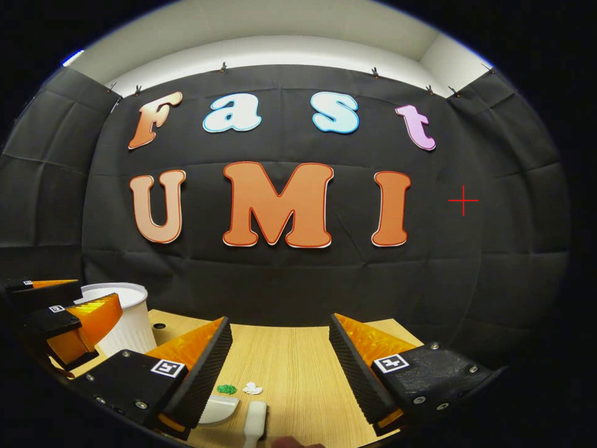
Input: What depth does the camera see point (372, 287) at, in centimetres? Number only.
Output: 68.8
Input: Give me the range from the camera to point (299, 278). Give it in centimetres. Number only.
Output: 67.1
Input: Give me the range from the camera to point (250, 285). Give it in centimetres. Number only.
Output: 66.2
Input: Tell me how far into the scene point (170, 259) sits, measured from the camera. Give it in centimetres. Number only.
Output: 64.2
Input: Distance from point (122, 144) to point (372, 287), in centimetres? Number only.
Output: 137.7
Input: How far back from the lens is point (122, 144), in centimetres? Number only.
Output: 62.9
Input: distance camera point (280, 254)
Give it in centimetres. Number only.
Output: 66.7
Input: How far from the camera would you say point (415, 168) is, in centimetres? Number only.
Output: 71.2
